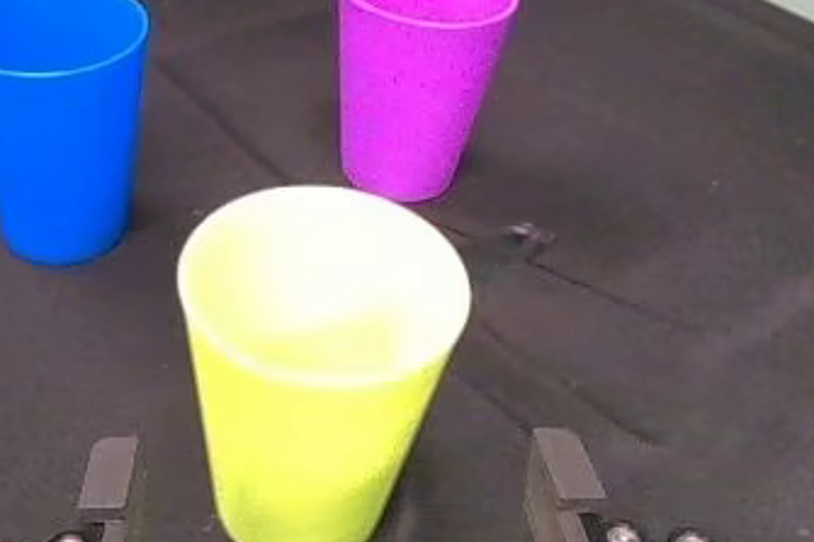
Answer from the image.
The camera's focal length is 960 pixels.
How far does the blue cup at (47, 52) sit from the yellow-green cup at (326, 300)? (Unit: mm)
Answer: 148 mm.
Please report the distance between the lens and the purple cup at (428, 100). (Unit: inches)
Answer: 13.1 in.
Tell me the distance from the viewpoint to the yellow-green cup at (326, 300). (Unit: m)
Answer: 0.241 m.
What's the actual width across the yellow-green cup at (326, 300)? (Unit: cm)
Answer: 5.6 cm.
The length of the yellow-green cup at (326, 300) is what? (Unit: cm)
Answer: 8.9 cm.
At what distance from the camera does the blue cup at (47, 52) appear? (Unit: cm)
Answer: 33.1 cm.
